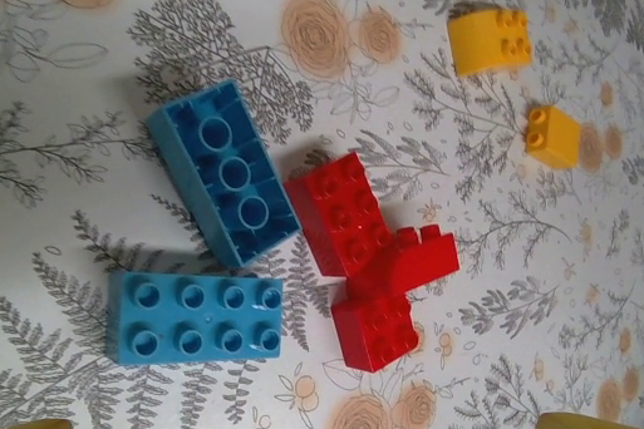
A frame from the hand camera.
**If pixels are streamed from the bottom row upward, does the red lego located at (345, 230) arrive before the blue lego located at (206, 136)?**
yes

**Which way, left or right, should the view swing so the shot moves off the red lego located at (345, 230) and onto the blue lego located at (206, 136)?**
left

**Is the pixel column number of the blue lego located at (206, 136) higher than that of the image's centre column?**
no

